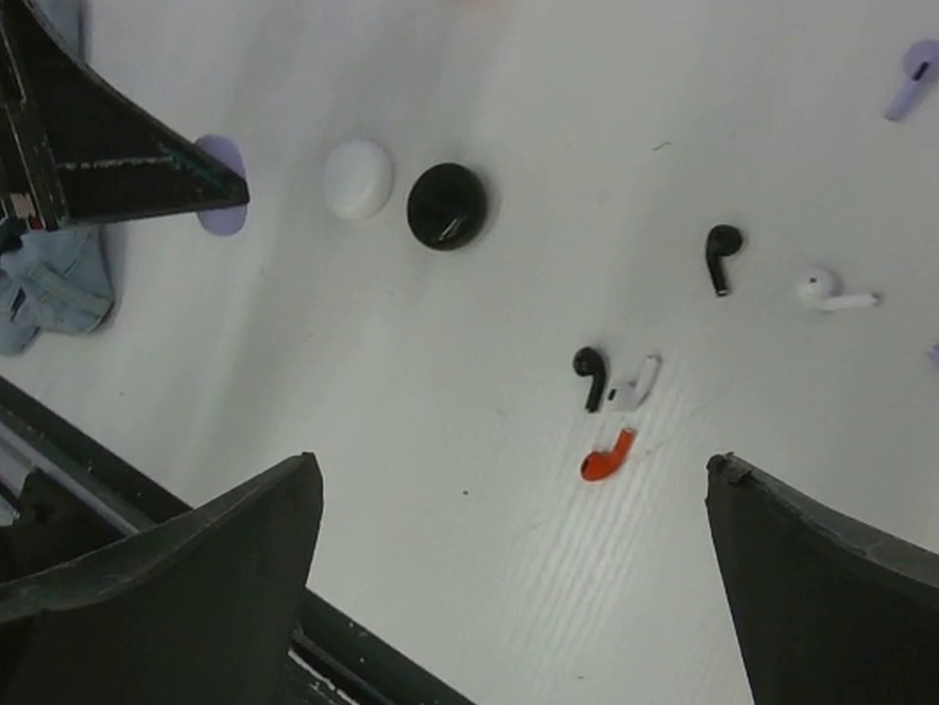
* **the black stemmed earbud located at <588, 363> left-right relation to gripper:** right
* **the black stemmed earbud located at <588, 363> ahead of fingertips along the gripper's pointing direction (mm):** 146
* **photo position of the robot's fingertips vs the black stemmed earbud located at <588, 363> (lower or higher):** lower
